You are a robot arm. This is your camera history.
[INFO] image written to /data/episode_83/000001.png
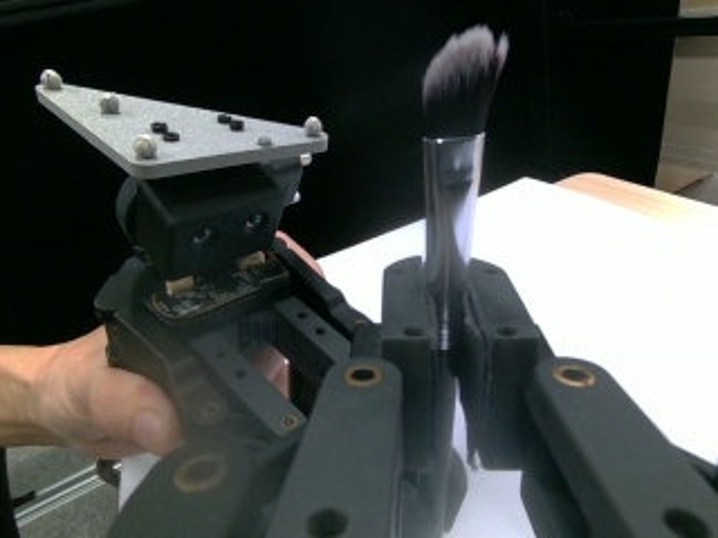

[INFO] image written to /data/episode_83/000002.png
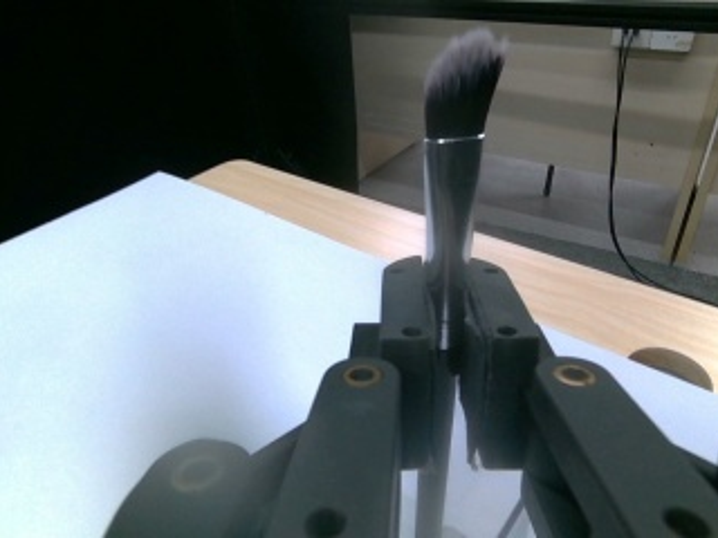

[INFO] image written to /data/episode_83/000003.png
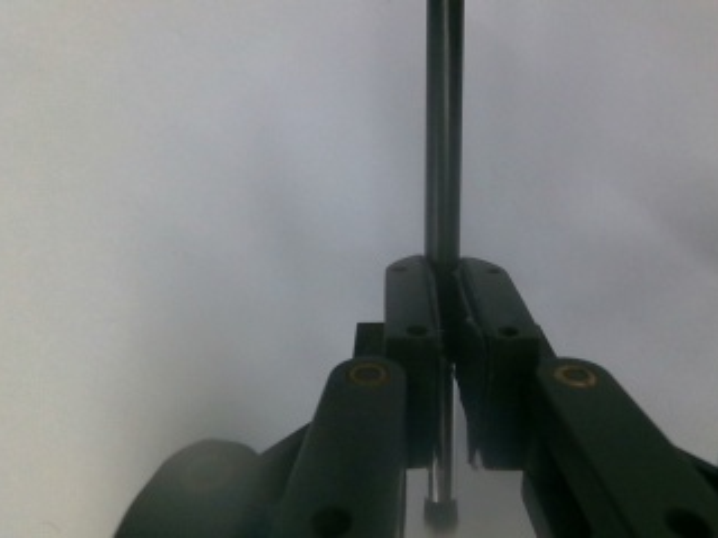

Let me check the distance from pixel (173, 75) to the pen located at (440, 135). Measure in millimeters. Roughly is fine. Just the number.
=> 105
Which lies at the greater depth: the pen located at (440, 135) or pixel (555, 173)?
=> pixel (555, 173)
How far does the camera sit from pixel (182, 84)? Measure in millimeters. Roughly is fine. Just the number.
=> 155
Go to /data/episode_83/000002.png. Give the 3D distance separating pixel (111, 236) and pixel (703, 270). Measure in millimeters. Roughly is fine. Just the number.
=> 1496
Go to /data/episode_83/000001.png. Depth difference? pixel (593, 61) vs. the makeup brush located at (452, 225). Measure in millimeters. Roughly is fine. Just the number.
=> 1107
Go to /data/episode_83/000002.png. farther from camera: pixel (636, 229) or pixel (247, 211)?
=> pixel (636, 229)
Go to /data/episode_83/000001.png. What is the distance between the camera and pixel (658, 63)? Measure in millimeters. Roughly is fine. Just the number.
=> 1095
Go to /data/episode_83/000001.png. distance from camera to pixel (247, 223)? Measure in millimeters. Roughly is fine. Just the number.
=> 161
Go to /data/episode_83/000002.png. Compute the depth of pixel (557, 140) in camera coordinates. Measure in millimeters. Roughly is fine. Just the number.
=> 1330
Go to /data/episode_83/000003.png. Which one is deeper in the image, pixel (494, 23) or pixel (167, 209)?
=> pixel (167, 209)
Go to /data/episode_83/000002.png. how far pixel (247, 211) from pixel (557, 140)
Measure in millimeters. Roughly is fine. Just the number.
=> 1124
